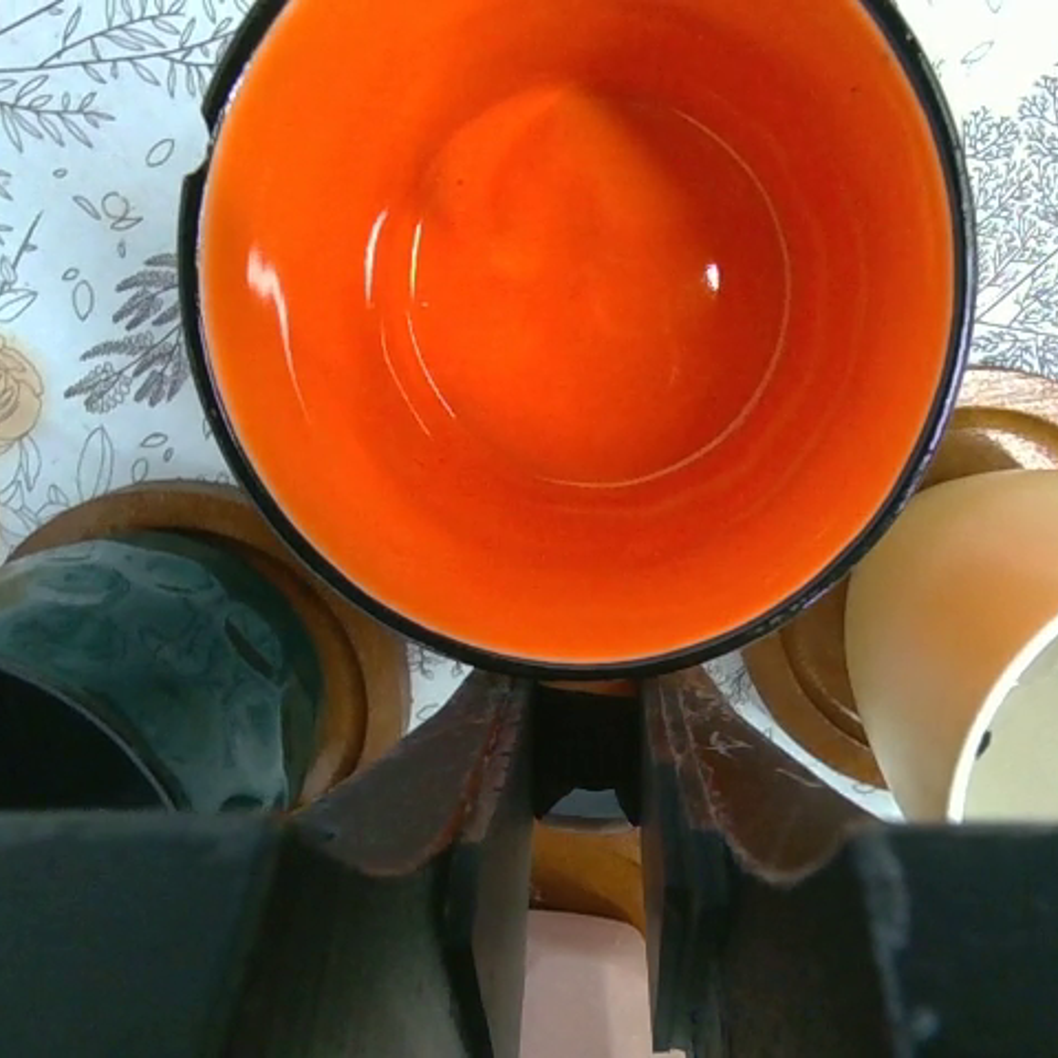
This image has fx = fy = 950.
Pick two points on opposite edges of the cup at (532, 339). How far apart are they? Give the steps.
Actual span ≈ 8.6 cm
Edges: (188, 339), (966, 339)
Span in the image = 966 - 188 = 778 px
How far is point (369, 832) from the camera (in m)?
0.071
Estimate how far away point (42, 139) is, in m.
0.215
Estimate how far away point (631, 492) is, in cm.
15.1
